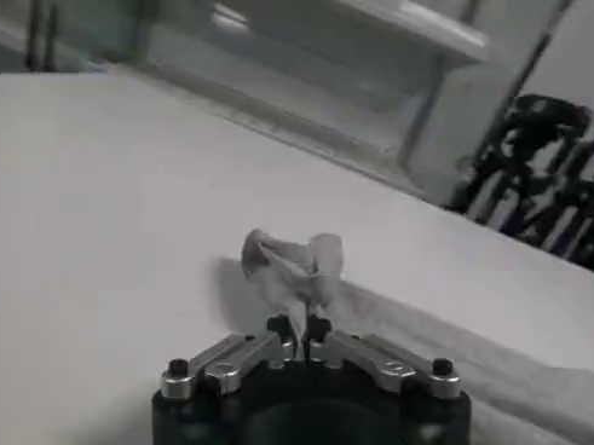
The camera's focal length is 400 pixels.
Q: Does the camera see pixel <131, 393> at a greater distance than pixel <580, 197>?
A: no
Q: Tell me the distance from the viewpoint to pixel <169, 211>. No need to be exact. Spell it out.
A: three hundred millimetres
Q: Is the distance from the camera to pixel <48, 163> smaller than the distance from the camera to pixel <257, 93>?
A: yes
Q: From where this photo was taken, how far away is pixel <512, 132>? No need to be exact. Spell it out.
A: one thousand one hundred eighty-nine millimetres
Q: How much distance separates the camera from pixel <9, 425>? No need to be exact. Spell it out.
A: one hundred twenty-four millimetres
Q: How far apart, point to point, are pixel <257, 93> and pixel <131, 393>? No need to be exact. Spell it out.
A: one thousand two hundred fifty-four millimetres
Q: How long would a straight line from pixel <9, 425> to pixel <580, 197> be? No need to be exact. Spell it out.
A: one thousand three hundred fifty-eight millimetres
